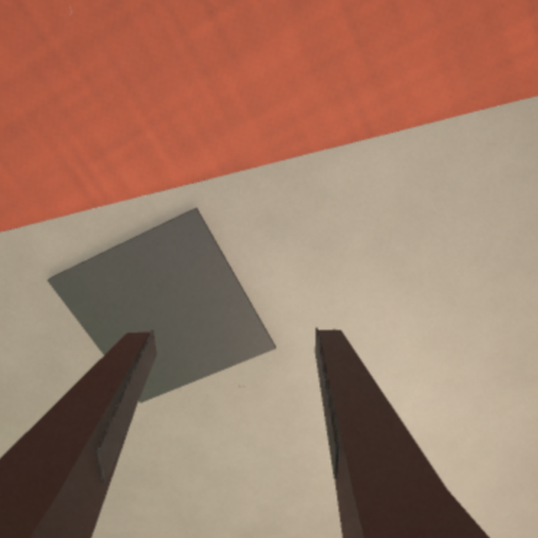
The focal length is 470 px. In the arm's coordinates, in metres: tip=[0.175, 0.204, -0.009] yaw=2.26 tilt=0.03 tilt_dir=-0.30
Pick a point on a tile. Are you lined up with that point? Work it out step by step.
Tile: at (168, 300)
Where the gripper would land: (254, 227)
Error right in the image ≈ -0.039 m
Error up in the image ≈ -0.033 m
Image right, in the arm's axes = (cos(yaw), sin(yaw)) = (cos(2.26), sin(2.26)) = (-0.636, 0.772)
Image up, in the arm's axes = (-sin(yaw), cos(yaw)) = (-0.772, -0.636)
Move = error right × image right + error up × image up = -0.039 × (-0.636, 0.772) + (-0.033) × (-0.772, -0.636) = (0.050, -0.009) m
New position = tip + move = (0.175, 0.204) + (0.050, -0.009) = (0.225, 0.195) m
Distance to move = √(0.050² + (-0.009)²) = 0.051 m
Lined up (within 0.02 m)? 0.051 ≥ 0.02, so no
